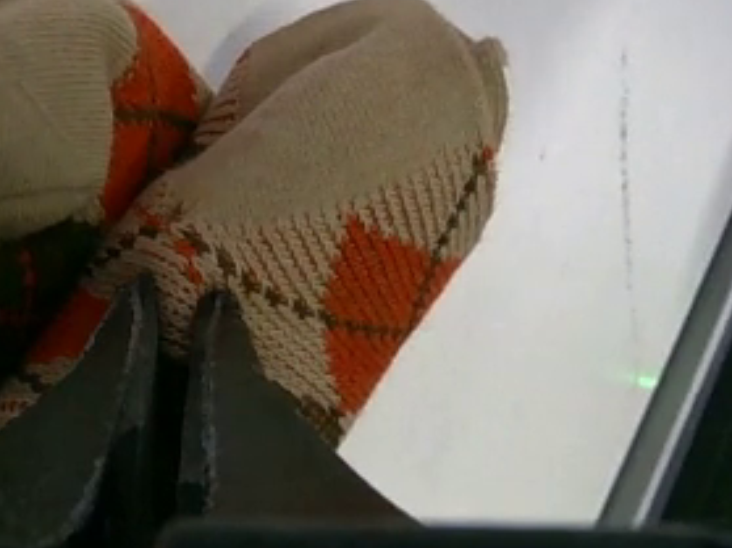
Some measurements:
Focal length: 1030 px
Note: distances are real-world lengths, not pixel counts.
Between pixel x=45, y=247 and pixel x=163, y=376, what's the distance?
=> 36 millimetres
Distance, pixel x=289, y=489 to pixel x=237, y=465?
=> 6 millimetres
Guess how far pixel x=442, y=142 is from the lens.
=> 148 millimetres
